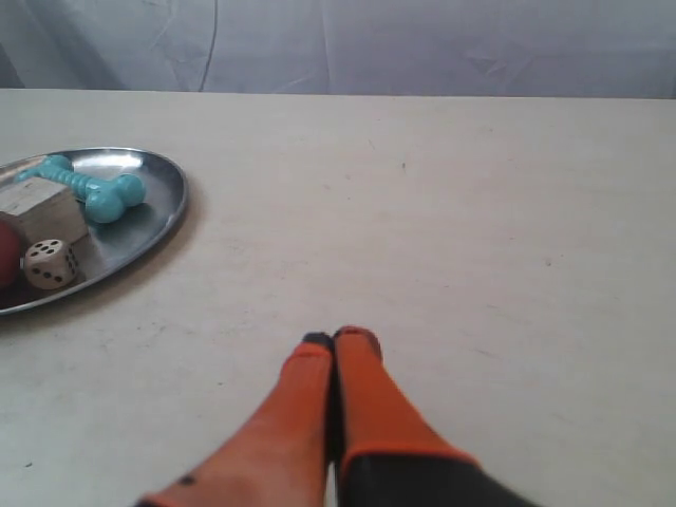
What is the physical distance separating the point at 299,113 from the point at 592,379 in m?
0.461

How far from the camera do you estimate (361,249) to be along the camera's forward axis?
16.47 inches

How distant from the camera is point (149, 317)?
1.238 ft

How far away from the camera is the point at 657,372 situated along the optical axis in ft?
0.992

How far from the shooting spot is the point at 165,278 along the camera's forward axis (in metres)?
0.411

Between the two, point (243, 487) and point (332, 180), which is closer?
point (243, 487)

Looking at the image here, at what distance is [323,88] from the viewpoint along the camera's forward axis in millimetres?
830

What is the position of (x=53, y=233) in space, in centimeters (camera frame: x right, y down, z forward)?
(-23.6, 0.1, 43.7)

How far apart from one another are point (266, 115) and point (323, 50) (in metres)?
0.199

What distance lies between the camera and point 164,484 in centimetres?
27.5

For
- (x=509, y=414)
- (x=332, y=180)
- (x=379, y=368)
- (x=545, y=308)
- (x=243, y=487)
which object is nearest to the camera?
(x=243, y=487)

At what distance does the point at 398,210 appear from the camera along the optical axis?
45.8 centimetres

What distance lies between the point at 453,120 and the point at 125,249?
374 mm

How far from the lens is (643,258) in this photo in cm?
38.1

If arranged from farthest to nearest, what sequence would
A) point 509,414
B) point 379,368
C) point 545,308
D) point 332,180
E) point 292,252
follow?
point 332,180 → point 292,252 → point 545,308 → point 509,414 → point 379,368

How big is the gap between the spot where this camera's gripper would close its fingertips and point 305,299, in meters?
0.258

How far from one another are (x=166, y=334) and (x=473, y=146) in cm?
35.4

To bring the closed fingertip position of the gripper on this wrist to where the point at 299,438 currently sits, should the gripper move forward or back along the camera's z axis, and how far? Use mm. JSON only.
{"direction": "back", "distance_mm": 45}

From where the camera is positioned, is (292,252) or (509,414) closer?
(509,414)

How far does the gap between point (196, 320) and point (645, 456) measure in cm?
28.0

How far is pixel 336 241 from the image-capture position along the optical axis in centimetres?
43.0

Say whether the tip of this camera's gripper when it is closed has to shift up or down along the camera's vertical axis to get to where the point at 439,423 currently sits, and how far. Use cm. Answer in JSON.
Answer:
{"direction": "down", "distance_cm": 7.3}

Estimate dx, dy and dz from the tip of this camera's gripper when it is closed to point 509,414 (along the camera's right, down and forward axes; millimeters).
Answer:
(96, 68, 169)

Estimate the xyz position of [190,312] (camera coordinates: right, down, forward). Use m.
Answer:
(-0.106, 0.057, 0.378)

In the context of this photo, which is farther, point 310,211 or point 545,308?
point 310,211

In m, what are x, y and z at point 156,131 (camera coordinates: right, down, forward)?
(-0.221, -0.125, 0.644)

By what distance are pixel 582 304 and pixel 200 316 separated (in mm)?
262
